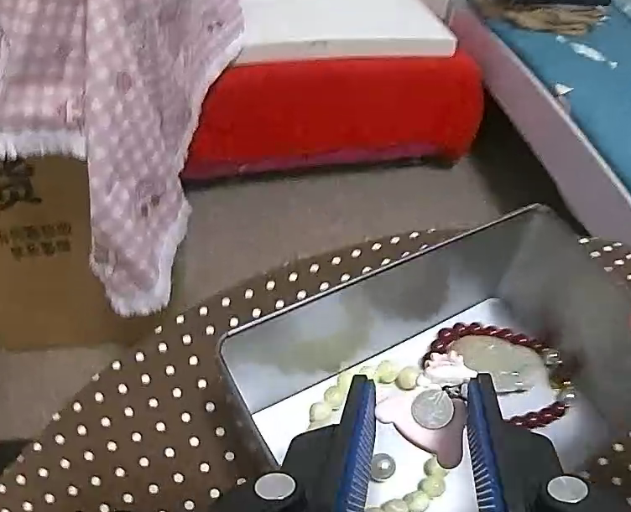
Operator: What depth would a depth sensor at the camera report for point (247,230)?
Robot: 124.8 centimetres
Operator: Work out how far point (404,148) is from the camera's viewpoint.
Robot: 132.6 centimetres
Operator: Looking at this photo, would you say point (96,193) is nearer to the camera than point (523,226)? Answer yes or no.
Robot: No
Operator: Estimate the distance between the camera and point (179,391).
Robot: 22.0 centimetres
